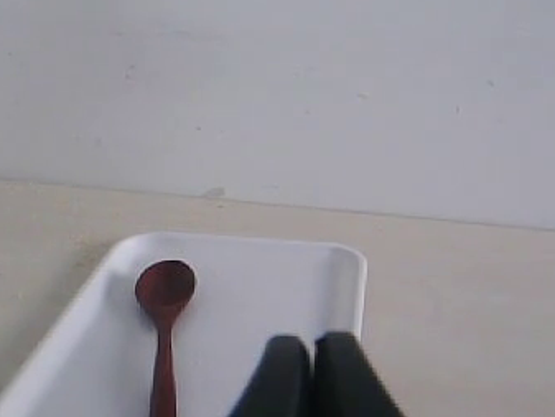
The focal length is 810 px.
distance camera pixel <391, 4> Approx. 24.2 inches
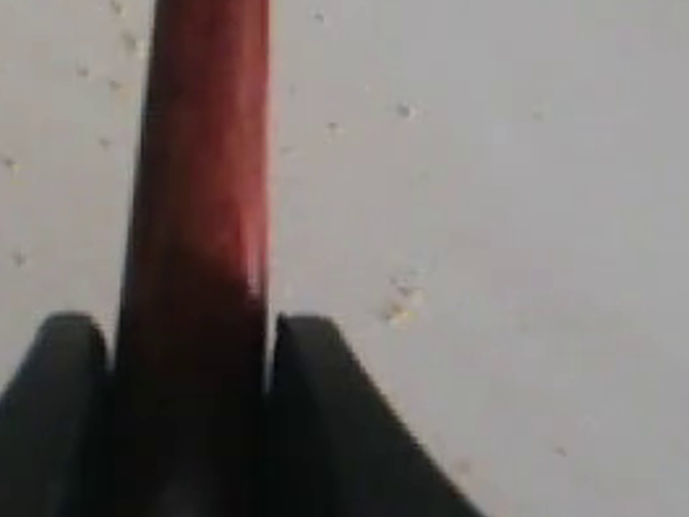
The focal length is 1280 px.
distance camera pixel <437, 218> Approx. 9.0 inches
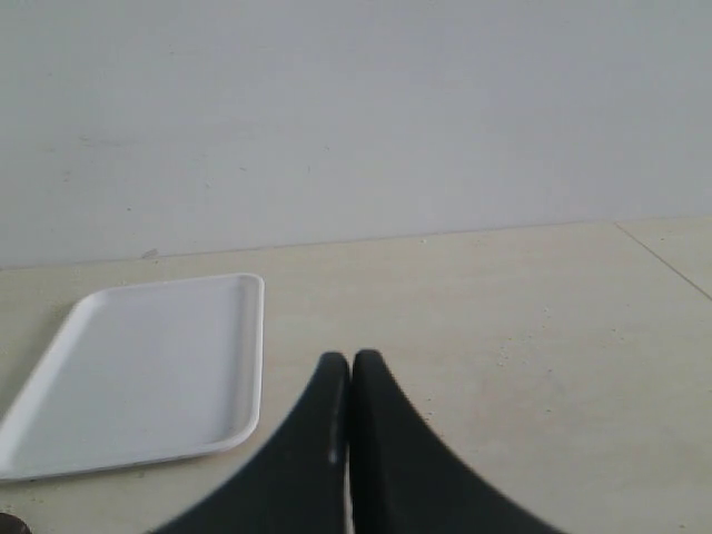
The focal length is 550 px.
distance camera pixel <120, 282> Approx. 25.0 inches
